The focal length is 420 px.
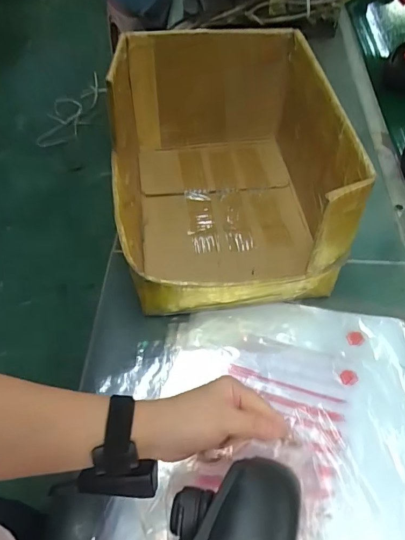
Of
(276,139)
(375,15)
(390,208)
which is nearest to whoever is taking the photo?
(390,208)

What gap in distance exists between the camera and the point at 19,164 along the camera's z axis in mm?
1781

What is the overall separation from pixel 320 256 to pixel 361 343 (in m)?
0.152

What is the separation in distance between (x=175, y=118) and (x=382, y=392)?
2.009 ft

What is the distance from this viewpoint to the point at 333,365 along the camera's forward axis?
573 millimetres

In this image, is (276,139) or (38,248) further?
(38,248)

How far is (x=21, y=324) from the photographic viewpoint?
59.24 inches

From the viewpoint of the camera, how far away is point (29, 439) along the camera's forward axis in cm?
34.2

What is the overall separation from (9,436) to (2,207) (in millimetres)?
1530

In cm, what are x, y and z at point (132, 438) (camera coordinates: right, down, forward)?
(-5.9, 14.4, 35.8)

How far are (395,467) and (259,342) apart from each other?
233 millimetres

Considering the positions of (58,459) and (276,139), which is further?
(276,139)

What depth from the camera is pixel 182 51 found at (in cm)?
68.5

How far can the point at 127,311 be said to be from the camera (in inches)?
25.21

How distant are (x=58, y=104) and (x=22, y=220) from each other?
631 mm

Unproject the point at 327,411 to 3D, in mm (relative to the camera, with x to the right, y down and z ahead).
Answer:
(165, 187, 533)

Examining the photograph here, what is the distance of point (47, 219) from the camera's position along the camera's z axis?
5.594 feet

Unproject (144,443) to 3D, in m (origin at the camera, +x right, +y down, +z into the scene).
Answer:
(-0.049, 0.151, 0.362)

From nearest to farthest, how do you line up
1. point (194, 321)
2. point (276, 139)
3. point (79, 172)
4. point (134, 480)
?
point (134, 480) → point (194, 321) → point (276, 139) → point (79, 172)

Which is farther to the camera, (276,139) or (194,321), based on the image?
(276,139)

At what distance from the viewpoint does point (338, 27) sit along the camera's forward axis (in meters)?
1.038

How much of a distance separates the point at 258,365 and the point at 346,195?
0.260 meters

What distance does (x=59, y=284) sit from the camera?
1595mm
